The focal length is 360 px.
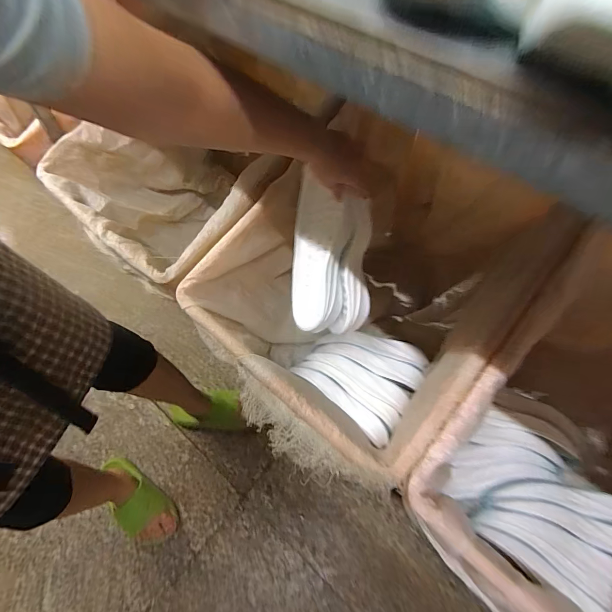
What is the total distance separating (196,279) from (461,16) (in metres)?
0.55

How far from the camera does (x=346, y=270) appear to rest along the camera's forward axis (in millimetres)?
623

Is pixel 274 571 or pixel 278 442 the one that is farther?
pixel 274 571

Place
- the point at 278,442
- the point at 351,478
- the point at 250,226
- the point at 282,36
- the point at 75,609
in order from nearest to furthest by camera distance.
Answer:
1. the point at 282,36
2. the point at 351,478
3. the point at 278,442
4. the point at 250,226
5. the point at 75,609

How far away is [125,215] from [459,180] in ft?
2.53

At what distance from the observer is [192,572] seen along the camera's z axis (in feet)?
2.70

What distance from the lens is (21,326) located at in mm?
469

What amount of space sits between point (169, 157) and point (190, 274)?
0.49 metres

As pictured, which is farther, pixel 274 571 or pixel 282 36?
pixel 274 571

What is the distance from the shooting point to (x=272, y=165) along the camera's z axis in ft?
2.23

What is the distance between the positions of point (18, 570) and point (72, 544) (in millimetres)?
122

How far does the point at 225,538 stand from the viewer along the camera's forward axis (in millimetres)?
861

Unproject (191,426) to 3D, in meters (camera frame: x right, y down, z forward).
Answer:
(-0.314, 0.328, 0.979)

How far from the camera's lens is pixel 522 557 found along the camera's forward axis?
2.166 feet

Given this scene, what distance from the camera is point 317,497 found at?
0.91 m

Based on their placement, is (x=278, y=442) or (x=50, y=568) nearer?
(x=278, y=442)

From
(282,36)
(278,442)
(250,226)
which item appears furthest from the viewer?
(250,226)

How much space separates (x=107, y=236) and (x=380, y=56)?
0.65 metres

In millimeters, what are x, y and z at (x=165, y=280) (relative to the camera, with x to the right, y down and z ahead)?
(-247, -45, 628)

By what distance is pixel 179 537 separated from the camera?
855mm

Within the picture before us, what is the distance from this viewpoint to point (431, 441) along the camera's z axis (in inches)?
19.06

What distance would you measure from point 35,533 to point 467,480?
3.306 feet

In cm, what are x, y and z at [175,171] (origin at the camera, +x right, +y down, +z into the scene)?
(-35.4, -36.5, 97.0)
